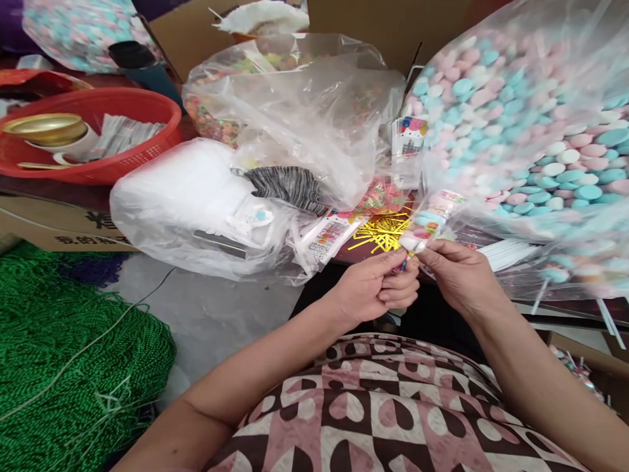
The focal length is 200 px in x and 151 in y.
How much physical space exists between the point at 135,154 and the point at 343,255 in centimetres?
38.1

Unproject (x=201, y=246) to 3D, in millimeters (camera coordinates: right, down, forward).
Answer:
(-177, 22, 345)

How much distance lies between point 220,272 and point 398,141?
1.275ft

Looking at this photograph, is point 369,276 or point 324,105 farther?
point 324,105

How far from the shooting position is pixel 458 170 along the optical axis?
0.32 metres

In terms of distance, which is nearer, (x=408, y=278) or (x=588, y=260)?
(x=408, y=278)

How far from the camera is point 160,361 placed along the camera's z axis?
785 millimetres

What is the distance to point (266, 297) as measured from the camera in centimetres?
92.4

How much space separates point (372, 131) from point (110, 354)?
1189 millimetres

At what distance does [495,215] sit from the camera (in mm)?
300

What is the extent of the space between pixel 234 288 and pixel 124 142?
72.2cm

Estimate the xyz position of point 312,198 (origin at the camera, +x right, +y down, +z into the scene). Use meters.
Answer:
(-0.001, -0.082, 0.341)

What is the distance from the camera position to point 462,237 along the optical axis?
32.2 cm

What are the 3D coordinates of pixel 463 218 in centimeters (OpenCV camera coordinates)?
(23.9, -3.6, 30.5)

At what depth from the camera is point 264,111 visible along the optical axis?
30.3cm

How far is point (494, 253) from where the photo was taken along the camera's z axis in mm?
300

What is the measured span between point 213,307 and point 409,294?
3.035 ft

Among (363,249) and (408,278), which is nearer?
(408,278)

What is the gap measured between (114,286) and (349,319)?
1.24 metres

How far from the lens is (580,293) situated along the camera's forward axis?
225 mm

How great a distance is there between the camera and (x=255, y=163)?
0.36 m
